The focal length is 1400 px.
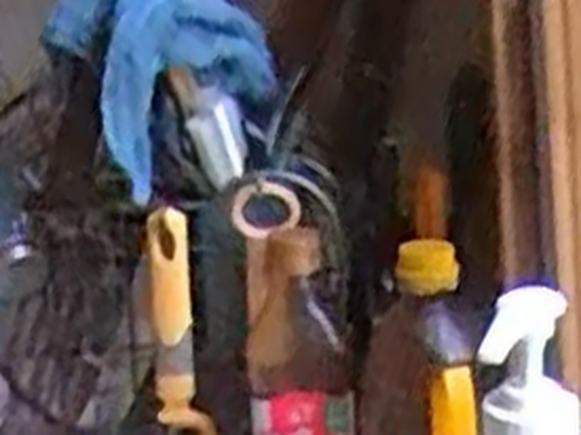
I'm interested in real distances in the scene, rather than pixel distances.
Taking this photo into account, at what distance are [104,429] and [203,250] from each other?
0.147 m

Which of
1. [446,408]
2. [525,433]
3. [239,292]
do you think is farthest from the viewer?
[239,292]

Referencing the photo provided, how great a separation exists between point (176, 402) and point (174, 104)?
197mm

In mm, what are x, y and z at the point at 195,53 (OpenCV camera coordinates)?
(-59, -102, 872)

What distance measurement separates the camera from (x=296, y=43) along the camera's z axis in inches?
42.70

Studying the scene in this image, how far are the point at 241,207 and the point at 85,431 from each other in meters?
0.189

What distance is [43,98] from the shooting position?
892 millimetres

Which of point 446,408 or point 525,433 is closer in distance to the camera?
point 525,433

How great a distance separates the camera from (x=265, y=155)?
0.928m

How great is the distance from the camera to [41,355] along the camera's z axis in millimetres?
941

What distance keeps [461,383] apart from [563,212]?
0.127 metres

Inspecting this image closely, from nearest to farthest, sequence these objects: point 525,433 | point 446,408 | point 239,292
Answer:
point 525,433, point 446,408, point 239,292

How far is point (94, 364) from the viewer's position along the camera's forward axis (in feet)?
3.066

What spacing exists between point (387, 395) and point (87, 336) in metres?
0.206

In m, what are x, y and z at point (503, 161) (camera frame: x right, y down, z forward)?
(0.132, -0.034, 0.860)

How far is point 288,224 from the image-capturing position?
0.895m

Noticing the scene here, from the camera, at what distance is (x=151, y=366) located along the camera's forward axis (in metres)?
0.927

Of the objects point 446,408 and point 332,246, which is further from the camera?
point 332,246

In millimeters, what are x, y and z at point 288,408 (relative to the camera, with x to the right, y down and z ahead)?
(-1, 118, 878)

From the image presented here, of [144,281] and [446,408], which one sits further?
[144,281]

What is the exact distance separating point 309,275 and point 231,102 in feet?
0.425

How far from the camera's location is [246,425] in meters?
0.907

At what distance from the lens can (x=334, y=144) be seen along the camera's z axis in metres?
1.075
